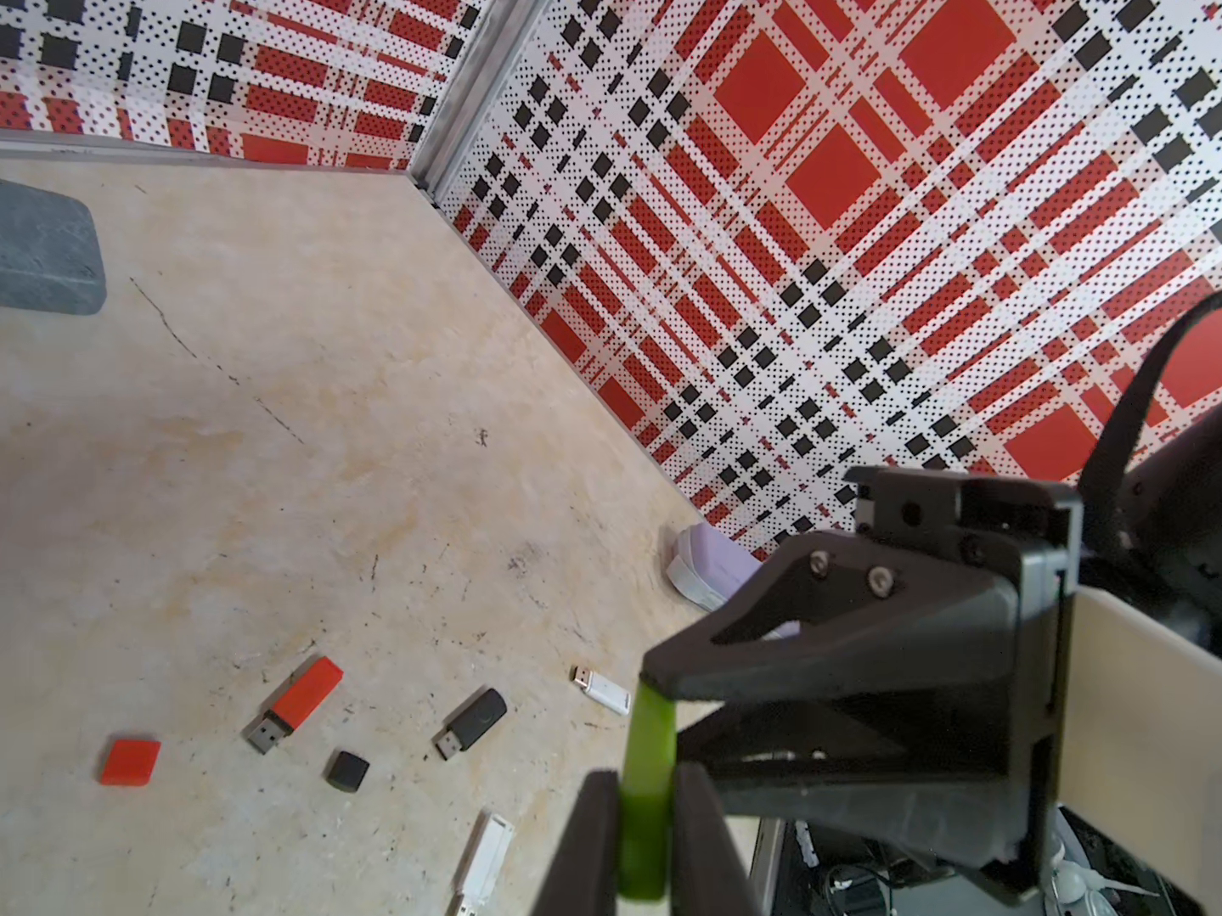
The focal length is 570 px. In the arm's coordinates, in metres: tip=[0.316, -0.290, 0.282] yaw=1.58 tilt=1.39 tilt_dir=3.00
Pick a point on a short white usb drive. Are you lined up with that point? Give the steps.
Short white usb drive: at (600, 688)
Going straight down, the gripper lands at: (641, 798)
Offset right in the image ≈ 0.175 m, after correcting for the viewing angle (in raw pixels, the point is left of the landing spot)
Offset up in the image ≈ 0.202 m
Image right, in the arm's axes = (cos(yaw), sin(yaw)) = (cos(1.58), sin(1.58)) = (-0.009, 1.000)
Image up, in the arm's axes = (-sin(yaw), cos(yaw)) = (-1.000, -0.009)
Move = offset right × image right + offset up × image up = 0.175 × (-0.009, 1.000) + 0.202 × (-1.000, -0.009) = (-0.204, 0.173) m
Target = tip + move = (0.316, -0.290) + (-0.204, 0.173) = (0.112, -0.117) m
Distance to move = √((-0.204)² + 0.173²) = 0.267 m
Lined up (within 0.02 m)? 0.267 ≥ 0.02, so no
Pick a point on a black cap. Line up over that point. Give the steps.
Black cap: at (347, 770)
Going straight down, the gripper lands at: (641, 798)
Offset right in the image ≈ 0.013 m, after correcting for the viewing angle (in raw pixels, the point is left of the landing spot)
Offset up in the image ≈ 0.098 m
Image right, in the arm's axes = (cos(yaw), sin(yaw)) = (cos(1.58), sin(1.58)) = (-0.009, 1.000)
Image up, in the arm's axes = (-sin(yaw), cos(yaw)) = (-1.000, -0.009)
Move = offset right × image right + offset up × image up = 0.013 × (-0.009, 1.000) + 0.098 × (-1.000, -0.009) = (-0.098, 0.012) m
Target = tip + move = (0.316, -0.290) + (-0.098, 0.012) = (0.218, -0.278) m
Distance to move = √((-0.098)² + 0.012²) = 0.099 m
Lined up before the move (within 0.02 m)? 0.099 ≥ 0.02, so no
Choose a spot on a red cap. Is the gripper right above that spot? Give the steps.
Red cap: at (130, 761)
Going straight down, the gripper lands at: (641, 798)
Offset right in the image ≈ -0.077 m
Offset up in the image ≈ 0.077 m
Image right, in the arm's axes = (cos(yaw), sin(yaw)) = (cos(1.58), sin(1.58)) = (-0.009, 1.000)
Image up, in the arm's axes = (-sin(yaw), cos(yaw)) = (-1.000, -0.009)
Move = offset right × image right + offset up × image up = -0.077 × (-0.009, 1.000) + 0.077 × (-1.000, -0.009) = (-0.076, -0.078) m
Target = tip + move = (0.316, -0.290) + (-0.076, -0.078) = (0.240, -0.368) m
Distance to move = √((-0.076)² + (-0.078)²) = 0.109 m
Lined up (within 0.02 m)? 0.109 ≥ 0.02, so no
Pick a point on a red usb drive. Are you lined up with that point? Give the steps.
Red usb drive: at (297, 705)
Going straight down, the gripper lands at: (641, 798)
Offset right in the image ≈ -0.024 m
Offset up in the image ≈ 0.118 m
Image right, in the arm's axes = (cos(yaw), sin(yaw)) = (cos(1.58), sin(1.58)) = (-0.009, 1.000)
Image up, in the arm's axes = (-sin(yaw), cos(yaw)) = (-1.000, -0.009)
Move = offset right × image right + offset up × image up = -0.024 × (-0.009, 1.000) + 0.118 × (-1.000, -0.009) = (-0.118, -0.025) m
Target = tip + move = (0.316, -0.290) + (-0.118, -0.025) = (0.198, -0.315) m
Distance to move = √((-0.118)² + (-0.025)²) = 0.121 m
Lined up (within 0.02 m)? 0.121 ≥ 0.02, so no
